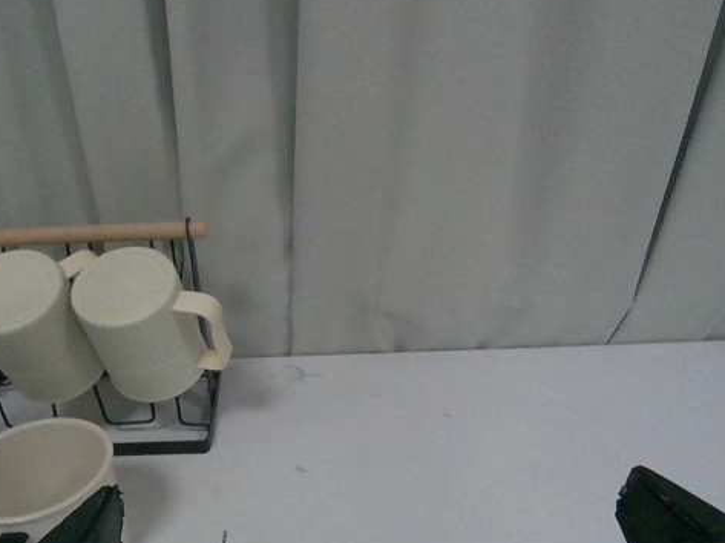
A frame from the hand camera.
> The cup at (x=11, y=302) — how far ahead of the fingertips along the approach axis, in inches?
11.7 inches
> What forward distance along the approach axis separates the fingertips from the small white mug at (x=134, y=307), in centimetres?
29.3 centimetres
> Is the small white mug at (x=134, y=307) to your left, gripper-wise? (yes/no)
Yes
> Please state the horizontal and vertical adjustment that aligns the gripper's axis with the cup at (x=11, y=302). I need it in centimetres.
Left 20.2 centimetres; down 10.7 centimetres
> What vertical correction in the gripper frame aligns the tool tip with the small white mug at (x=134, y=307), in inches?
Down 4.3 inches
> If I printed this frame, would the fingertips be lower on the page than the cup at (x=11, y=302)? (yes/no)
Yes
